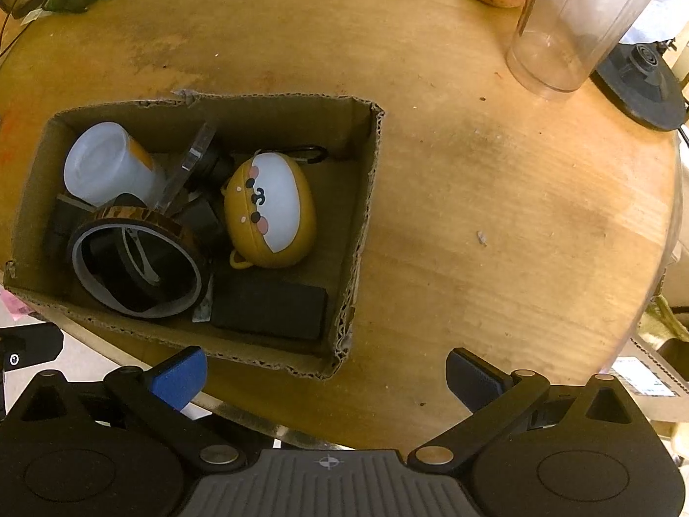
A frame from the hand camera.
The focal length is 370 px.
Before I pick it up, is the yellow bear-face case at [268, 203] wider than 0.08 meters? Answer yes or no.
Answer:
No.
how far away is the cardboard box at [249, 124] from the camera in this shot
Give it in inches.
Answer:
8 inches.
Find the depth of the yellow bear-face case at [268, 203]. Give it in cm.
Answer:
20 centimeters.
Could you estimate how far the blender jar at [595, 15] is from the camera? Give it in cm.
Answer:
15 centimeters.
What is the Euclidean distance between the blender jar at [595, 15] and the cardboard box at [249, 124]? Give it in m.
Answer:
0.24 meters.
